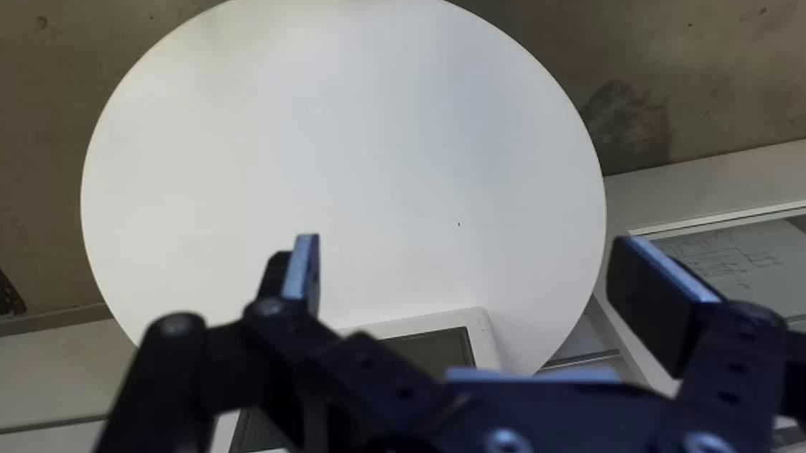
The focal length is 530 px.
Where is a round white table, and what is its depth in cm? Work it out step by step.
Location: (332, 137)
Edges: (87, 151), (603, 189)
Apparent size = √((603 − 87)² + (189 − 151)²) = 517 px
Real size ≈ 86.1 cm
Depth = focal length × real size ÷ apparent size = 530 × 86.1 ÷ 517 = 88.3 cm
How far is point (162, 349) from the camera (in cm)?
9.9
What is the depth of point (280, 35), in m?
0.787
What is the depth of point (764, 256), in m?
1.265
